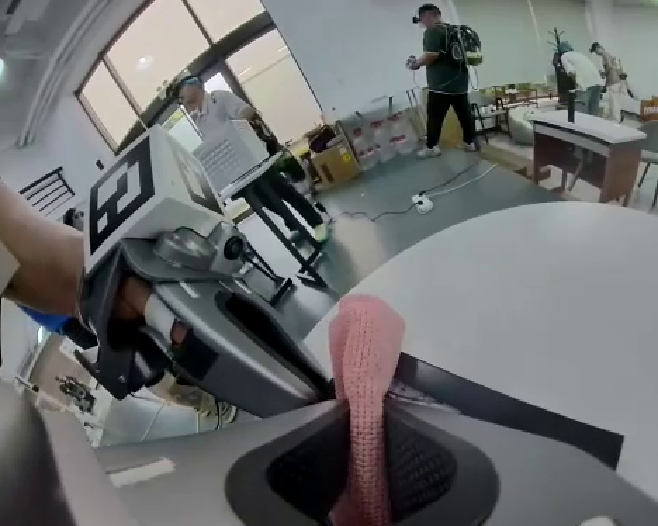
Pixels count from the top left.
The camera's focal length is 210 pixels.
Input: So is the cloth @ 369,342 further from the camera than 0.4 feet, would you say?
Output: no
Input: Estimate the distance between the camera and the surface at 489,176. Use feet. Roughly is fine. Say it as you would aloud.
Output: five feet
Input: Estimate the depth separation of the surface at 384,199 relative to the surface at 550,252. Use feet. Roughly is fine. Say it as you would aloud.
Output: six feet
